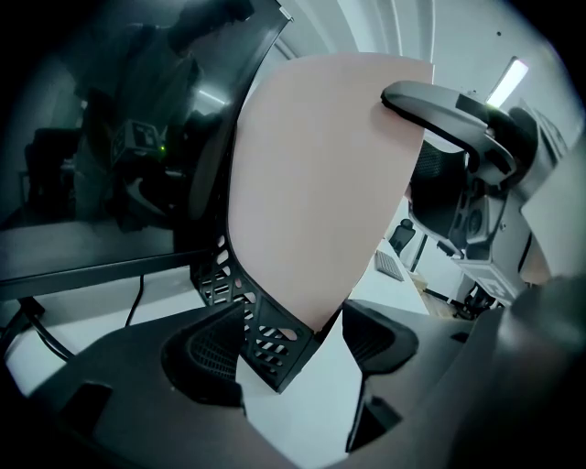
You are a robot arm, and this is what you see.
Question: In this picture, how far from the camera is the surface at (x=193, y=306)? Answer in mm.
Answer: Depth: 184mm.

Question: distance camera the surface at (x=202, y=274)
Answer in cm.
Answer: 18.5cm or so.

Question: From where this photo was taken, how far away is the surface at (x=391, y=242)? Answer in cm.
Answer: Around 204.3cm.

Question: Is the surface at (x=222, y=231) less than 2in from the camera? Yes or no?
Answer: no

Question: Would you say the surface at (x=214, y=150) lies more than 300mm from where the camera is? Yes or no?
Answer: no

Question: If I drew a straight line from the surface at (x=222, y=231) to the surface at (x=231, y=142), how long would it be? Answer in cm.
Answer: The distance is about 9.5cm.

